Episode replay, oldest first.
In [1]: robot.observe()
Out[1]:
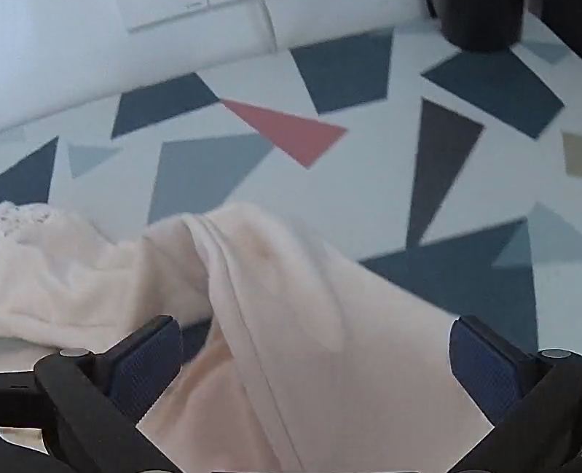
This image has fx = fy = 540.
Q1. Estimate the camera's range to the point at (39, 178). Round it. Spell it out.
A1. Thirty-seven centimetres

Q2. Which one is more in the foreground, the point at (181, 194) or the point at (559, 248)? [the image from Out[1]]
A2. The point at (559, 248)

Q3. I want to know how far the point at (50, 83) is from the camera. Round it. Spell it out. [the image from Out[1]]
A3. Forty-nine centimetres

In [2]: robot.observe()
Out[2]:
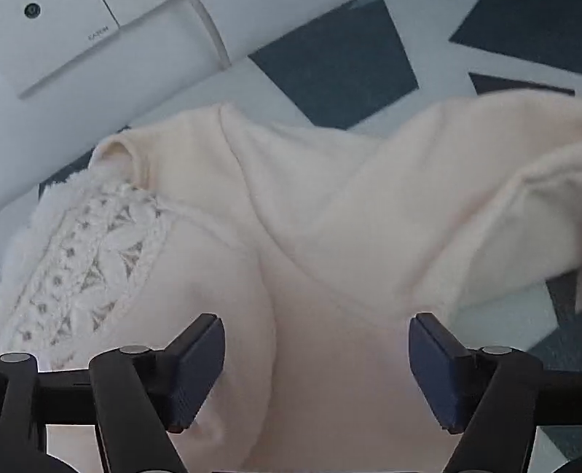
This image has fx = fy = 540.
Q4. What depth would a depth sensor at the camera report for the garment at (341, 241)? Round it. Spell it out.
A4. Twenty-three centimetres

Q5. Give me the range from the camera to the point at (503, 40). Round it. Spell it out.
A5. Twenty-nine centimetres

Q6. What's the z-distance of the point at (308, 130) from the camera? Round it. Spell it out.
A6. Twenty-eight centimetres

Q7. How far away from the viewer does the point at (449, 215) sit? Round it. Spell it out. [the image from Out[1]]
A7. Thirty centimetres

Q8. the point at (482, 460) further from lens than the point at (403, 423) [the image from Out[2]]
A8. Nope

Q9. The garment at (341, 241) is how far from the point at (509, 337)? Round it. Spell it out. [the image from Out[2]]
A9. Eight centimetres

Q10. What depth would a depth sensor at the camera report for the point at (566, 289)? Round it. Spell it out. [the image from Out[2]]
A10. Twenty centimetres

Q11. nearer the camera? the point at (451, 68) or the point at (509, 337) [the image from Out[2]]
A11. The point at (509, 337)

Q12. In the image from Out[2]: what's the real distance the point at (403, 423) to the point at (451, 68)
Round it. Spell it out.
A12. Twenty centimetres

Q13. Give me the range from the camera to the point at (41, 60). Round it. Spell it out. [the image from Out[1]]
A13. Forty-eight centimetres

